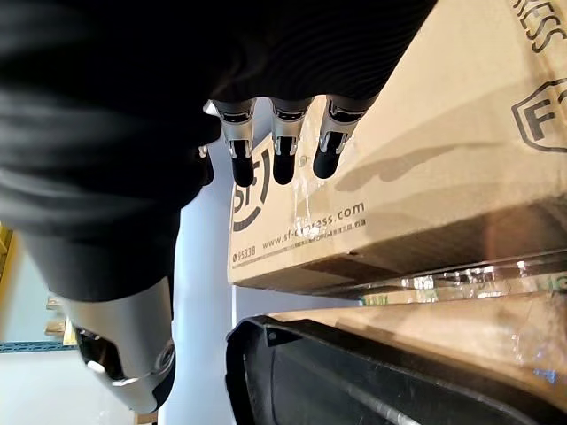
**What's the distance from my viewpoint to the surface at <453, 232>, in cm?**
About 13 cm.

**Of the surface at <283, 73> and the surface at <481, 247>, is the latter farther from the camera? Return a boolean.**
True

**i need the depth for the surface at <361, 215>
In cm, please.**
About 16 cm.

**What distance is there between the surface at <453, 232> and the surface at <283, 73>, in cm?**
About 11 cm.

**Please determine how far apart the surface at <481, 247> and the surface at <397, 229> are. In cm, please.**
About 5 cm.

